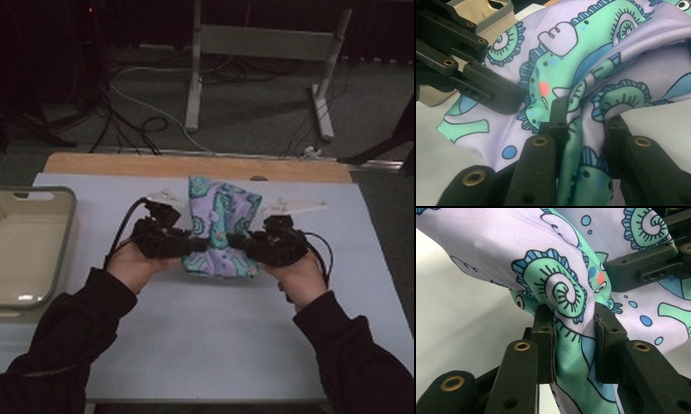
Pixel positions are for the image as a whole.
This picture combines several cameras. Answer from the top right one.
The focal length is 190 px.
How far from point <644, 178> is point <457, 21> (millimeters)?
Around 161mm, point to point.
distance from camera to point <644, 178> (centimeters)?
It's 5.4cm away.
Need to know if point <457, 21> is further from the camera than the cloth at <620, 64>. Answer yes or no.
yes
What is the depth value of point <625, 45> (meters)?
Point <625, 45> sits about 0.082m away.
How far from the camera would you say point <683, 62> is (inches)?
Around 3.2in.
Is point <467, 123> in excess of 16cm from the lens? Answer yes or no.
no
